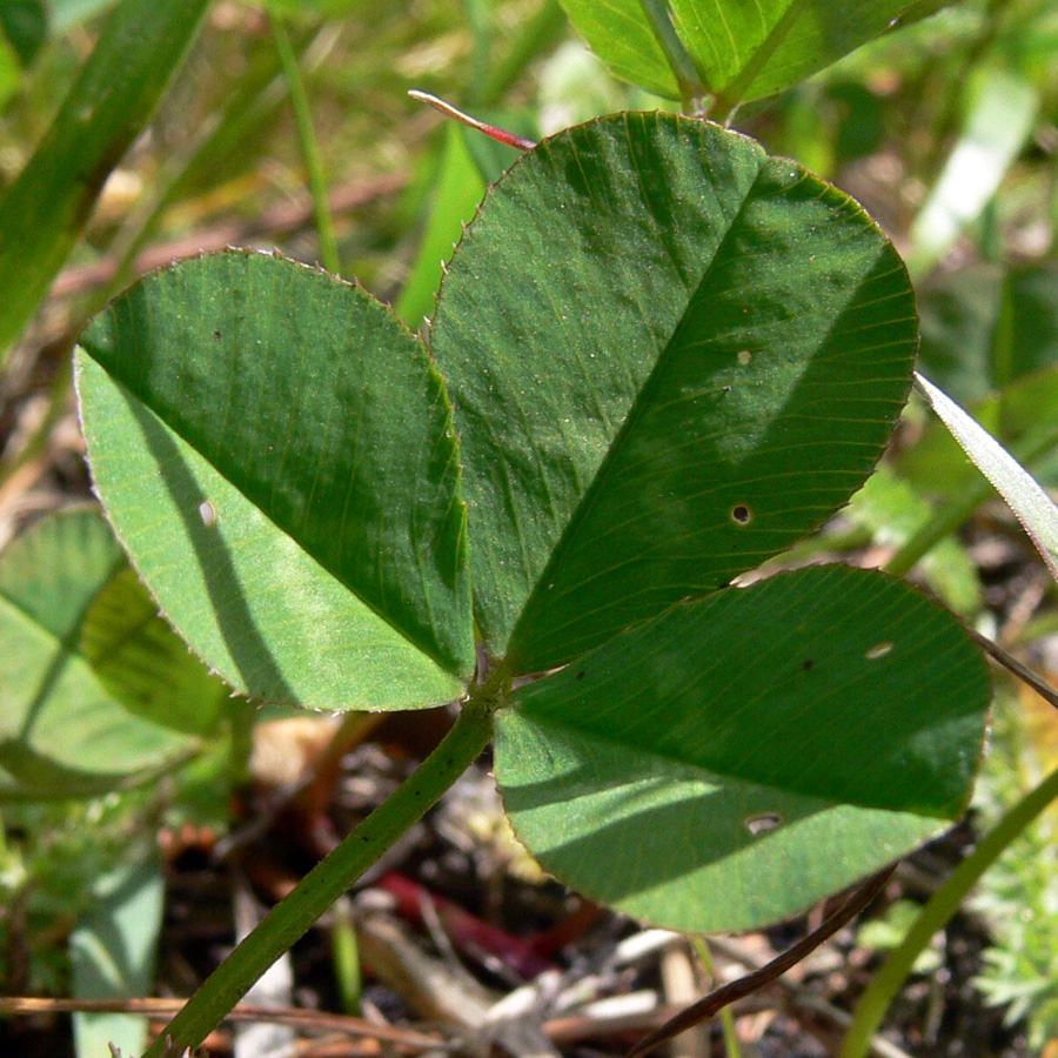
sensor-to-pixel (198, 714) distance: 0.08 m.
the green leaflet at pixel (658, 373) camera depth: 0.06 m.
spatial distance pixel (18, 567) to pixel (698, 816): 0.04 m.
